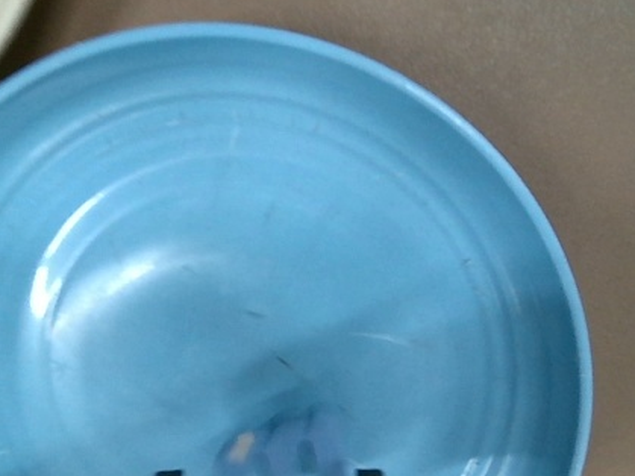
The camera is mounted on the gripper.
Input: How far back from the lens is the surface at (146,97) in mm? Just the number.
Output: 160
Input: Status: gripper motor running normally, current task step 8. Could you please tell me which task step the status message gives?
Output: Step 8.
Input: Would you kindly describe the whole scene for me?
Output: A glossy, round blue dish with raised rings and a few dark scuff marks fills most of the view, and it rests on a plain brown surface. A blurry bluish-purple shape with a pale spot is at the bottom edge, with small dark shapes on either side of it. Part of something pale is just visible in the top left corner.
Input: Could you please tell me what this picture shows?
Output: It shows a close view from above of a shiny, round blue dish with some small marks on it, resting on a brown surface.
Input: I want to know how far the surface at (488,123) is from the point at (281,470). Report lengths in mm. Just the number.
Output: 122
